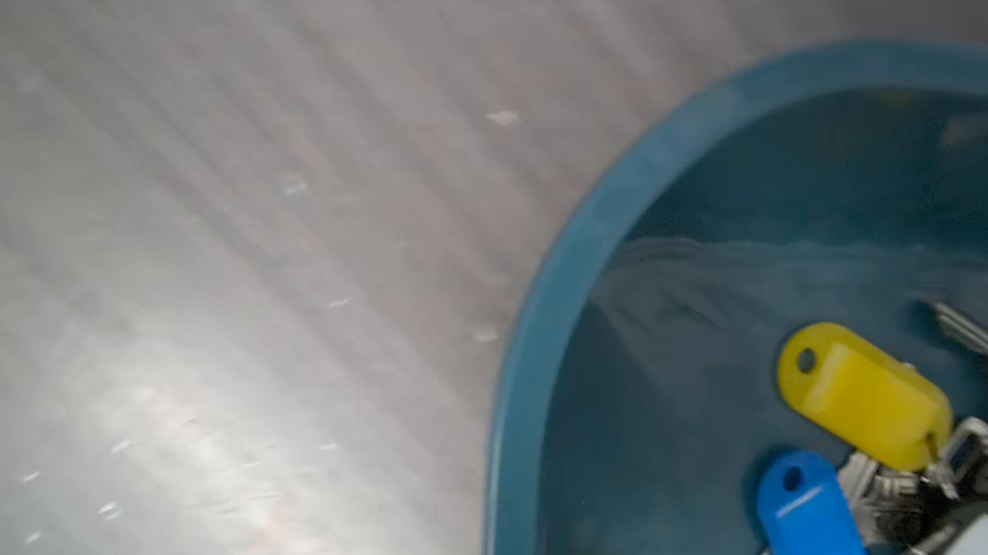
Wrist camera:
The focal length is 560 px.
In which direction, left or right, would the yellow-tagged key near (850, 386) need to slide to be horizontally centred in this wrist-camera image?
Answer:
left
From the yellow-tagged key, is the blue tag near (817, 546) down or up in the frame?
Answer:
down
